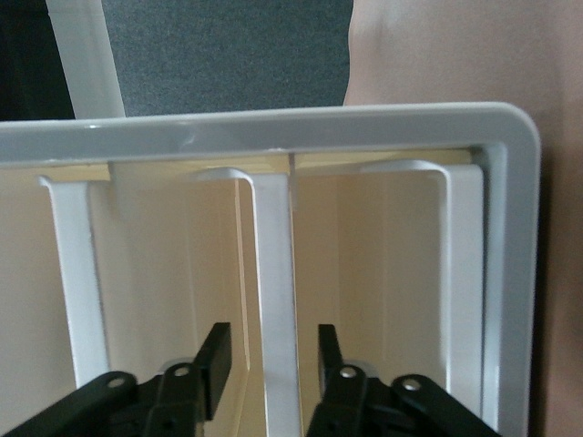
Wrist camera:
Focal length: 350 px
From the viewpoint of this photo, the white drawer handle at [276, 272] is 12 centimetres away.
Along the camera's viewing axis, pixel [426, 264] is 15 centimetres out.
Checking pixel [286, 110] against pixel [341, 422], the one with less depth is pixel [341, 422].
As far as I can tell, pixel [75, 364] is 12 centimetres from the camera.
The camera sees pixel [322, 320] at a depth of 38 centimetres.
The z-distance from the camera to pixel [112, 374] is 11 centimetres.
The distance between the lens and pixel [567, 73] is 11 centimetres.
